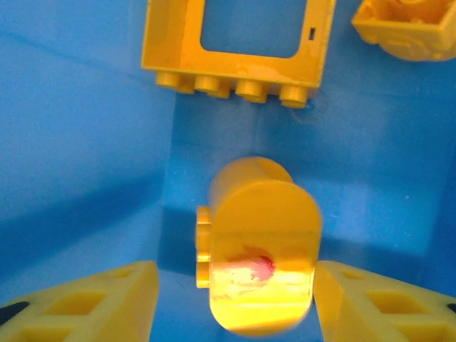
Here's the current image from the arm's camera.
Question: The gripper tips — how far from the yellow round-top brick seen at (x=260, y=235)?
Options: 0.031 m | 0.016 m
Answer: 0.016 m

